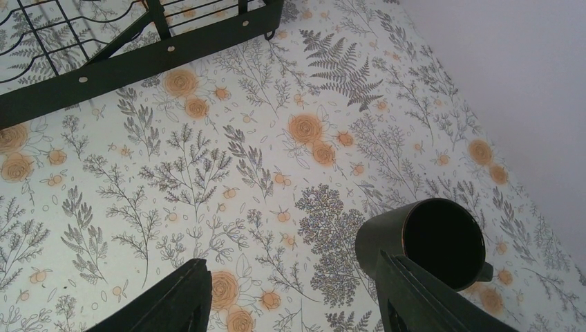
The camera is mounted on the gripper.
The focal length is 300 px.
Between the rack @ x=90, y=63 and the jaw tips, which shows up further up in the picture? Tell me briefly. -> The rack @ x=90, y=63 is further up in the picture.
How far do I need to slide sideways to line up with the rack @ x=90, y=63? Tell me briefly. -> Just about 21.5 centimeters left.
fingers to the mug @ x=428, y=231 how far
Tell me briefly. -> It measures 27.2 centimeters.
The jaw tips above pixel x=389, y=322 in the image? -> Yes.
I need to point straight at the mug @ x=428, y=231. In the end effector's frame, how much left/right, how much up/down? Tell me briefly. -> Shift 13.9 centimeters right and 12.9 centimeters down.
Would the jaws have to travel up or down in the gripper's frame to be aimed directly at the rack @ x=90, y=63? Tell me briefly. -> It's up in the gripper's frame.
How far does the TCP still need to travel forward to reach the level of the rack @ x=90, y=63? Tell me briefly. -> 23.7 centimeters in the pointing direction.
